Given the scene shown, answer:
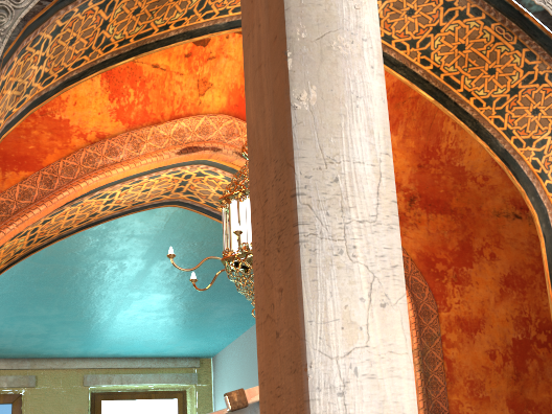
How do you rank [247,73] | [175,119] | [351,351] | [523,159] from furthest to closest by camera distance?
1. [175,119]
2. [523,159]
3. [247,73]
4. [351,351]

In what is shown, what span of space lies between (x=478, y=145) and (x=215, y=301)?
4814 millimetres

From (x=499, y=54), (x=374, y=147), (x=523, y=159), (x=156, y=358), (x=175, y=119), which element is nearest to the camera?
(x=374, y=147)

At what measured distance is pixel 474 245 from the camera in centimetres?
839

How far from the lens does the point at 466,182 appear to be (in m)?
8.59

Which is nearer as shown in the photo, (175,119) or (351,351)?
(351,351)

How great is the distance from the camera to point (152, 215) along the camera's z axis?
9102 millimetres

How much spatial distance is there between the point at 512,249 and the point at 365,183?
23.4 ft

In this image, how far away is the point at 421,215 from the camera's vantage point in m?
8.29

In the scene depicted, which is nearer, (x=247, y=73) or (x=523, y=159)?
(x=247, y=73)

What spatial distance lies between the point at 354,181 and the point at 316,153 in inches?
3.6

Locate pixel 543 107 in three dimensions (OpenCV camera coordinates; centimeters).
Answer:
(170, -65, 559)

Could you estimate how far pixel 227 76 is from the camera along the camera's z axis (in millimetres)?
7673

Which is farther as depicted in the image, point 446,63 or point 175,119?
point 175,119

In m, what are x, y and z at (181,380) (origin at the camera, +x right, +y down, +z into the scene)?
(-1.48, 2.86, 14.91)

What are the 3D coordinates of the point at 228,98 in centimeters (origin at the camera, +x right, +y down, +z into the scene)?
(-39, -90, 773)

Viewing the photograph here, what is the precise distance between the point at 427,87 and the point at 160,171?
8.71 feet

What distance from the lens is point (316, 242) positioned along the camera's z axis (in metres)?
1.65

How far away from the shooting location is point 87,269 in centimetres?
1050

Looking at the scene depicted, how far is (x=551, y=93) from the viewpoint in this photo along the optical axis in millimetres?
5485

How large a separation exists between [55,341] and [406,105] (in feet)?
24.0

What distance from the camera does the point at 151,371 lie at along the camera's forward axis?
14.9 m

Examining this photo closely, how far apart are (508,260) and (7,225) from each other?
449 cm
